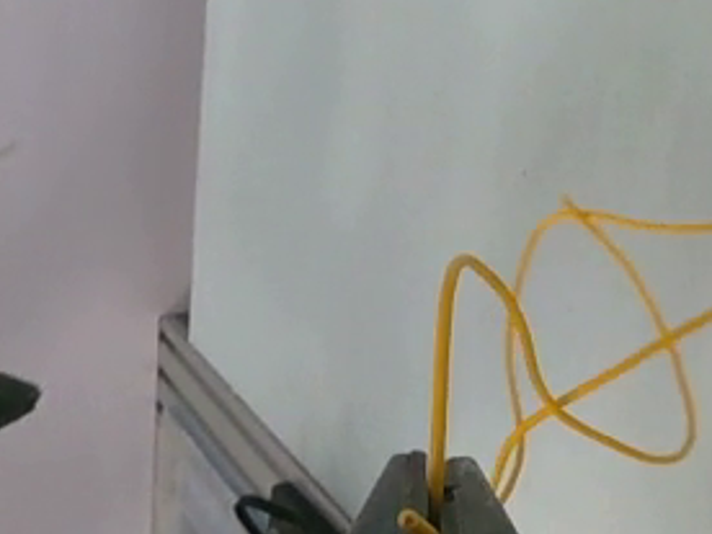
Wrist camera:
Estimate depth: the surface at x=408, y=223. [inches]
Close to 18.1 inches.
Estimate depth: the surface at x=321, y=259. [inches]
Close to 21.1 inches.
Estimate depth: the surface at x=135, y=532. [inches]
Close to 32.3 inches.
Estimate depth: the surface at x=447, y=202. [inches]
Close to 17.1 inches.
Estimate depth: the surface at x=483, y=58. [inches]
Close to 16.0 inches.
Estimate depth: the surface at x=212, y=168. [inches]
Close to 25.7 inches.
